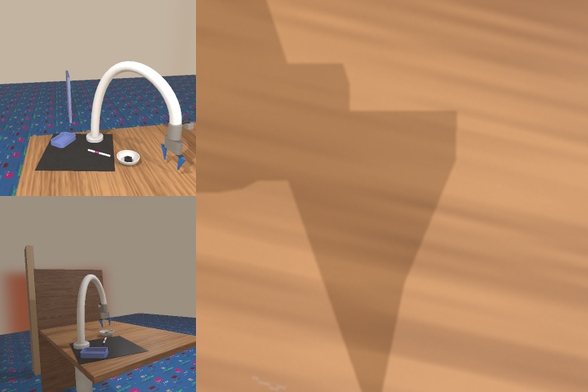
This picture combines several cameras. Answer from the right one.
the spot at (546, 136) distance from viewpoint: 18.6 cm
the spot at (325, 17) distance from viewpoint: 17.9 cm
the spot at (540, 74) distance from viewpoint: 18.5 cm
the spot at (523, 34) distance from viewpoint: 18.5 cm
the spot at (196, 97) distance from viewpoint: 17.5 cm
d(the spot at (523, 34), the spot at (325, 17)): 3.9 cm
